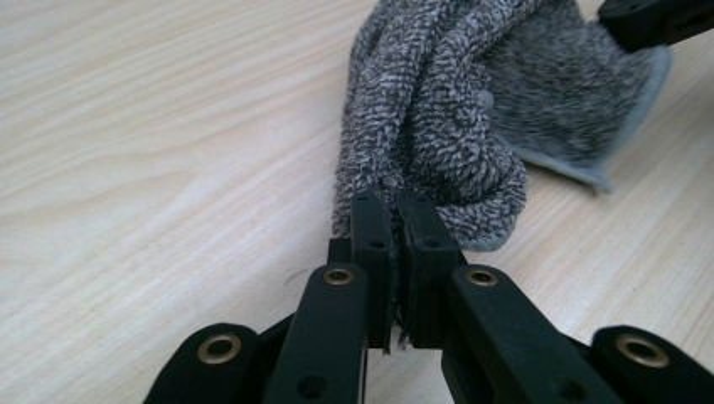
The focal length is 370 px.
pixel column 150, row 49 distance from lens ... 180 millimeters.
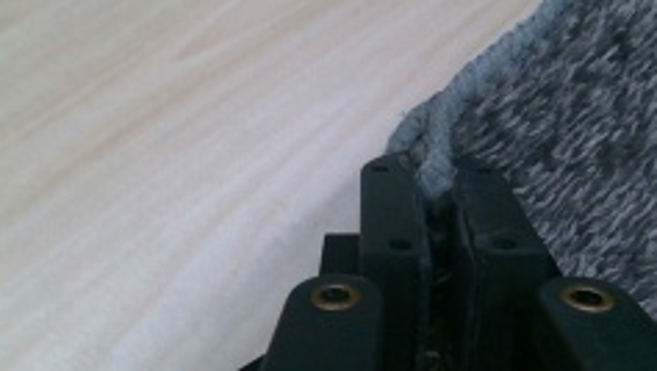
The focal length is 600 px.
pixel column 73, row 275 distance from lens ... 176 millimeters.
